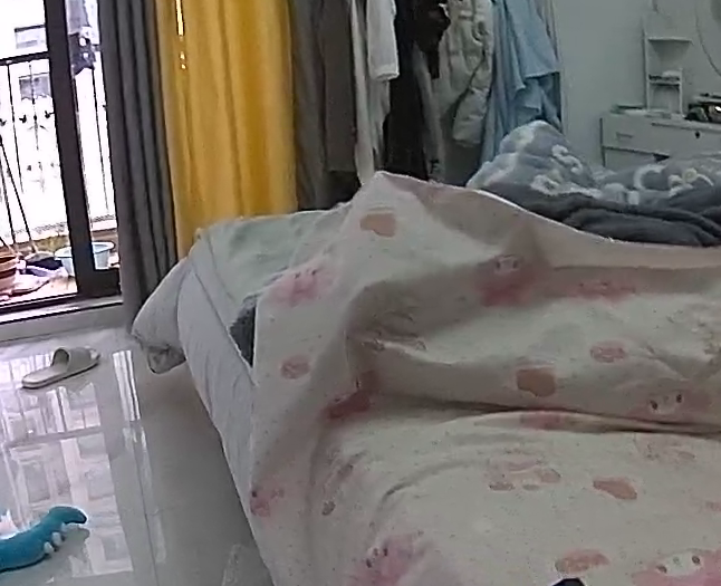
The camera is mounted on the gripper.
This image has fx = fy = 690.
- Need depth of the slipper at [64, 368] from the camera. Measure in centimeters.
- 179.6 centimeters
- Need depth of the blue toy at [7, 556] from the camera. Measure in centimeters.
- 96.1 centimeters
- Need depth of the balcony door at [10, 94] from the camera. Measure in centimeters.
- 278.8 centimeters
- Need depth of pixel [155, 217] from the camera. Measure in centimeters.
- 203.0 centimeters
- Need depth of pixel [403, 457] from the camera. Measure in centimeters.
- 48.4 centimeters
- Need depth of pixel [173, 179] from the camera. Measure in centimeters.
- 201.8 centimeters
